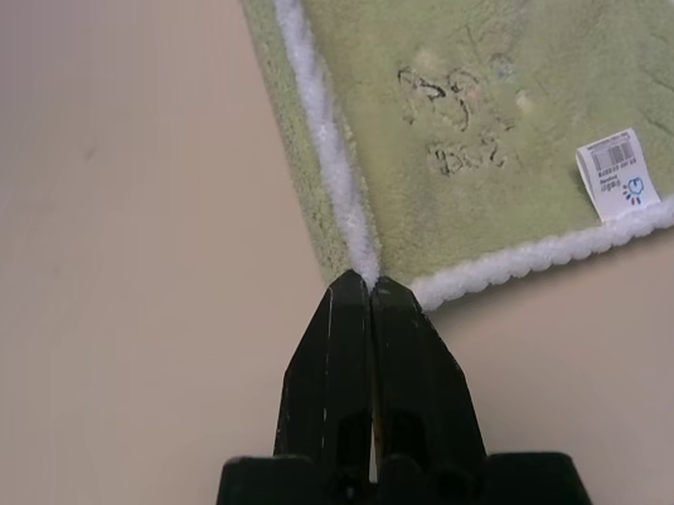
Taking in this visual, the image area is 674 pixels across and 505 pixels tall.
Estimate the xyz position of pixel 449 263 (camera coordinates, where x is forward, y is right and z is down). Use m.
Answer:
(0.166, 0.037, 0.004)

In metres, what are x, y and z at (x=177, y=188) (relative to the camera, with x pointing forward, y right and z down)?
(0.190, -0.062, -0.025)

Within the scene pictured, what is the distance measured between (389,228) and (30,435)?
0.455 ft

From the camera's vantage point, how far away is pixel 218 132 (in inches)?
7.78

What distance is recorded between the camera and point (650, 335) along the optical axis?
0.685ft

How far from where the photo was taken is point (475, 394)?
191 millimetres

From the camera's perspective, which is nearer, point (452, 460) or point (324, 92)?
point (452, 460)

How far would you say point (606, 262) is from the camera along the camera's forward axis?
0.214 metres

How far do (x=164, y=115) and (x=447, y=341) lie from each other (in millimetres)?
143

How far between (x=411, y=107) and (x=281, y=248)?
7.0cm

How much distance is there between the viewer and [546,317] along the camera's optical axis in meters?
0.203

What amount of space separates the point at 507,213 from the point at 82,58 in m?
0.176

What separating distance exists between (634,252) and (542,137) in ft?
0.239

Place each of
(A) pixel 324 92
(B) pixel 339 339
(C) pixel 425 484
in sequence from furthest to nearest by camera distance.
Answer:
1. (A) pixel 324 92
2. (B) pixel 339 339
3. (C) pixel 425 484

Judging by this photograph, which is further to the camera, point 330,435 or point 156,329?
point 156,329

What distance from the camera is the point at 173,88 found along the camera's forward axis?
0.653 ft

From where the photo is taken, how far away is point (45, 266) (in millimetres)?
175

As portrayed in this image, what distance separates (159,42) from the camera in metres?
0.203

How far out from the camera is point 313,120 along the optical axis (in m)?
0.153

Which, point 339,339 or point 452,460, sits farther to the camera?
point 339,339

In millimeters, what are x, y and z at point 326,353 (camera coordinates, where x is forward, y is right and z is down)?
(93, -2, 19)

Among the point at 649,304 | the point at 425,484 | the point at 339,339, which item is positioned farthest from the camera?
the point at 649,304

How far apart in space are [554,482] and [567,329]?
0.498ft
